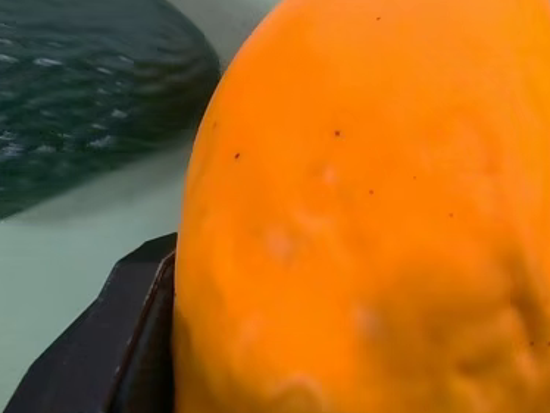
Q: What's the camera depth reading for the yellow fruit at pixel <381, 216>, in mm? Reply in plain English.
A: 60 millimeters, roughly.
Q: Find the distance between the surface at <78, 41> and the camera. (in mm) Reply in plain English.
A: Estimated at 100 millimeters.
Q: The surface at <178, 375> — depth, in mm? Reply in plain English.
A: Approximately 70 millimeters.
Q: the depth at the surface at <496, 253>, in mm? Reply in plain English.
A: The surface at <496, 253> sits about 59 millimeters away.
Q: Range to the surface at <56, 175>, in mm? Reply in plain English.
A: Estimated at 106 millimeters.
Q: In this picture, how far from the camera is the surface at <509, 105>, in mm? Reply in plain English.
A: 63 millimeters or so.
